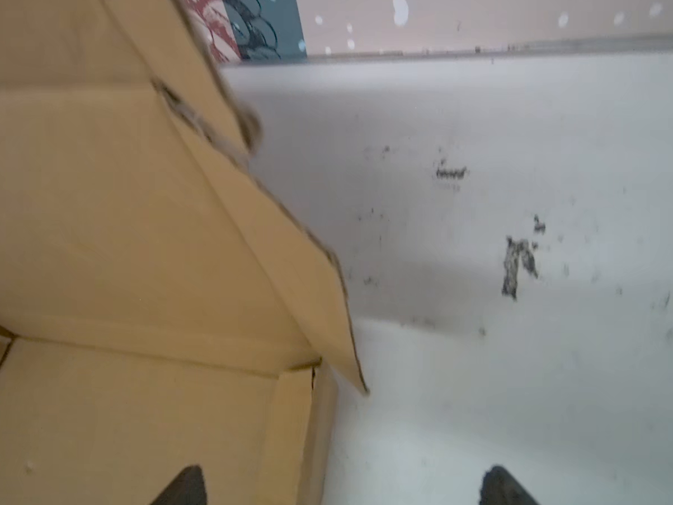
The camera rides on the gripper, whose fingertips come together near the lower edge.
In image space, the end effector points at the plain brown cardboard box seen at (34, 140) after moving up.
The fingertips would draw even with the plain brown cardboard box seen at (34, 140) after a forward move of 66 millimeters.
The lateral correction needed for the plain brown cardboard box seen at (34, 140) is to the left.
